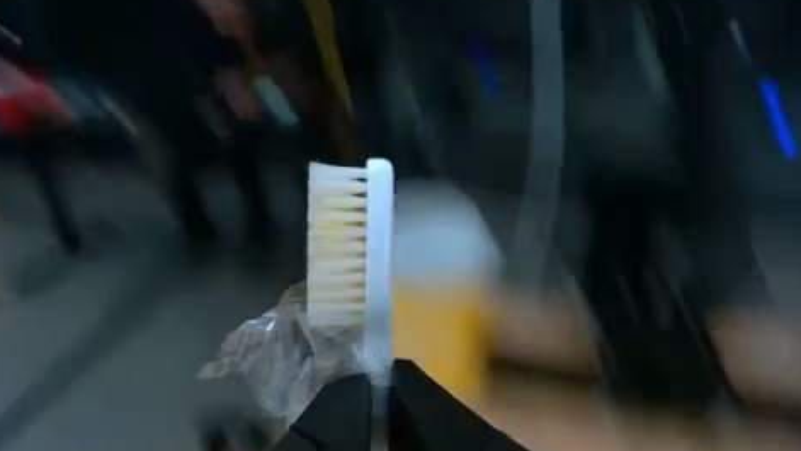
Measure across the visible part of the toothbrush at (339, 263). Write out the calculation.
Real span: about 1.4 cm
Opposite edges: (308, 263), (390, 263)
Apparent span = 390 - 308 = 82 px
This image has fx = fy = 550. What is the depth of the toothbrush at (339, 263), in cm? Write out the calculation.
Distance = focal length * real span / apparent span = 550 * 1.4 / 82 = 9.4 cm
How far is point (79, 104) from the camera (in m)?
2.682
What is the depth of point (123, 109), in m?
2.680
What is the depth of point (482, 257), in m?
0.469
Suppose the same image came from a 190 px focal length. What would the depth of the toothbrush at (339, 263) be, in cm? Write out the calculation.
Distance = focal length * real span / apparent span = 190 * 1.4 / 82 = 3.2 cm
